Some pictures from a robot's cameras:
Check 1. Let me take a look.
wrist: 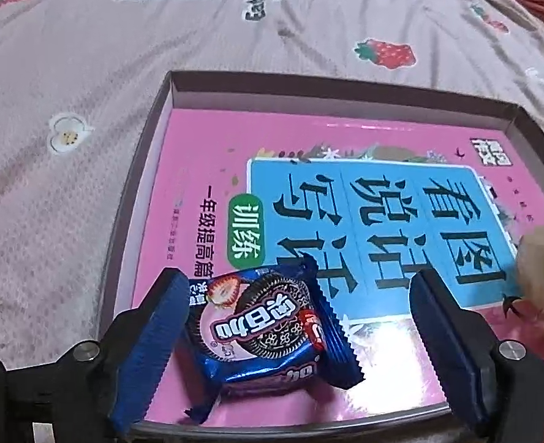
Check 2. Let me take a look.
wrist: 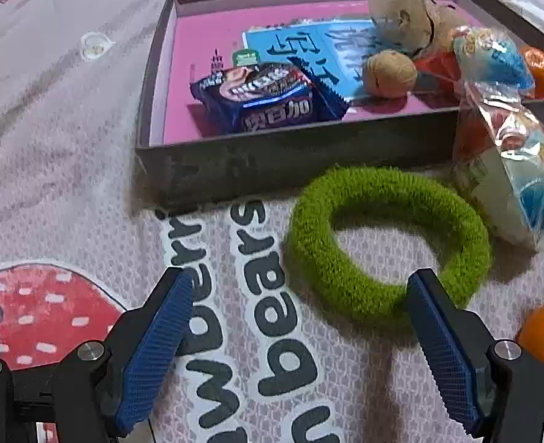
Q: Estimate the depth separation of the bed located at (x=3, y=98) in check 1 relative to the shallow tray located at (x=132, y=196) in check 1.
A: 0.057 meters
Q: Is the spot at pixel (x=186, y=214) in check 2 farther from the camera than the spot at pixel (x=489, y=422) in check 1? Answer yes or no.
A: yes
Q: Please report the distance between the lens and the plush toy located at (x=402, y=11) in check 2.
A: 0.210 meters
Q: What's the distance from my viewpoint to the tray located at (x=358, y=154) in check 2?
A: 0.175 meters
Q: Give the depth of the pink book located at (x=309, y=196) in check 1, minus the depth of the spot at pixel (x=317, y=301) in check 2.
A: 0.077 meters
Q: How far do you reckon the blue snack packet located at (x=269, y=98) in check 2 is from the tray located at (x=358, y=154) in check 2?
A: 0.051 meters
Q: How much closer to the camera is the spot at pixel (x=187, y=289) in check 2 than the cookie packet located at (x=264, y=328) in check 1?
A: 0.025 meters
